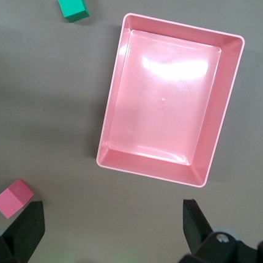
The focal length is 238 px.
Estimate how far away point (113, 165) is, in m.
0.527
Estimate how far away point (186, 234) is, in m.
0.140
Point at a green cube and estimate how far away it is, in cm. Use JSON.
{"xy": [73, 5], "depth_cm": 50.9}
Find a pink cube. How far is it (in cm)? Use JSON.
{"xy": [13, 198], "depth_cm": 58.2}
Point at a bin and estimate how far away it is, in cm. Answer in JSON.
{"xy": [109, 110], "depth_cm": 52.3}
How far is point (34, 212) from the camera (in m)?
0.134
